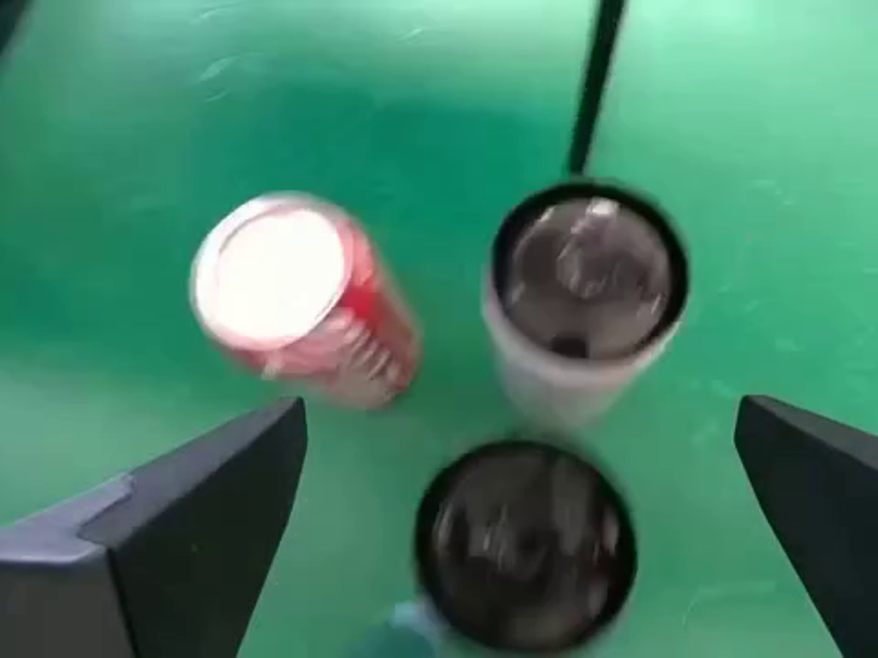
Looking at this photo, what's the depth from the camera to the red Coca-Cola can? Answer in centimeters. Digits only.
20.0
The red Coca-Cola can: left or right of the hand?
left
